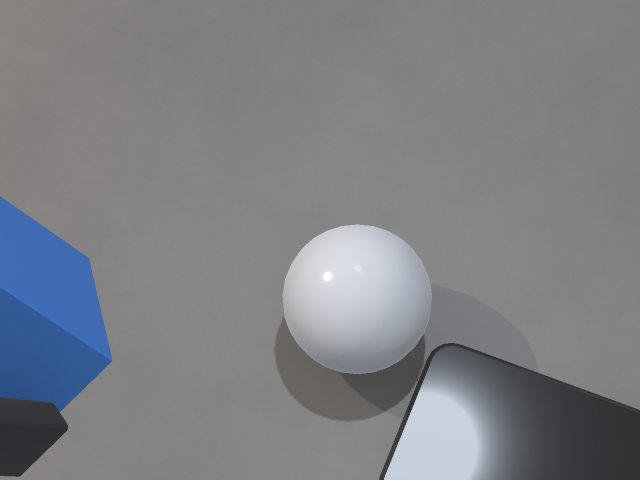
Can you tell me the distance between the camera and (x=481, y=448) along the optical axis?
673 millimetres

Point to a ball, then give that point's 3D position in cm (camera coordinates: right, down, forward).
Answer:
[357, 299], at (1.4, 2.2, 65.0)

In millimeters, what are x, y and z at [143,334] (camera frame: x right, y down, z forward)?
(-70, 37, 703)

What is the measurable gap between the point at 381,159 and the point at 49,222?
0.454ft

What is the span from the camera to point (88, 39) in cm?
76.2

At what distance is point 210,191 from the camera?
0.730 meters

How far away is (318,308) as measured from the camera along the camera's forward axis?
654 mm

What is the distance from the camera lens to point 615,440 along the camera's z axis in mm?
674

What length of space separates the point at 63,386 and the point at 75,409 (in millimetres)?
155

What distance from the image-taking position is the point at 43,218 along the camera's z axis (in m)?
0.726

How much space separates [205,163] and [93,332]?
0.678ft

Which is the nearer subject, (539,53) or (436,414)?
(436,414)

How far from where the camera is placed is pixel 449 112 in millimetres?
745

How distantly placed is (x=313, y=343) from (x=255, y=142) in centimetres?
11.4

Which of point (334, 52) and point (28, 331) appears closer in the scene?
point (28, 331)

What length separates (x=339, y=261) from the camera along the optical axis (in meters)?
0.655

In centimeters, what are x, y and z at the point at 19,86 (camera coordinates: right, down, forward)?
(-12.7, -6.5, 75.3)

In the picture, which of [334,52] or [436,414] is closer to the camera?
[436,414]
